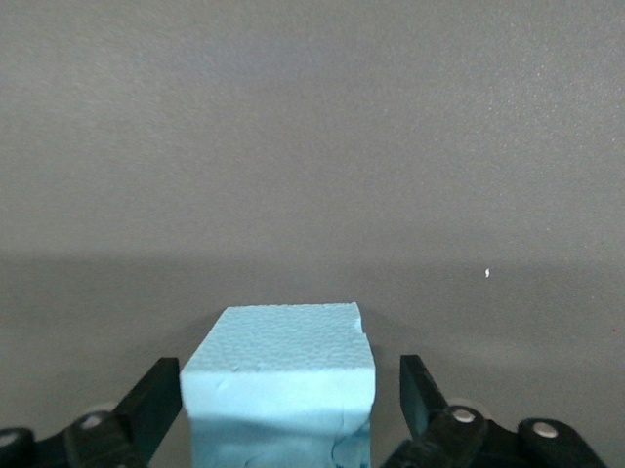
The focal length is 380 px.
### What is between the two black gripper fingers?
A light blue block

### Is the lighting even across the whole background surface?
No, the lower part of the surface is in darker shadow than the upper part.

### Please tell me the depth of point (302,453) as seen from the camera. Measure in centimetres.
11.4 centimetres

### Work out how far point (199,234) is from the camera's viewpoint. Measure in centimetres.
16.5 centimetres

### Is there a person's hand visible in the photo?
No, there is no hand in view.

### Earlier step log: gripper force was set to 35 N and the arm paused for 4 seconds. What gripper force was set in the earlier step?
35 N

### The light blue block seen at (278,391) — depth? Measure in centimetres.
11.1 centimetres

### Not the pixel distance, the real one: how far is the light blue block seen at (278,391) from point (366,30)? Measure in centimetres.
14.0 centimetres

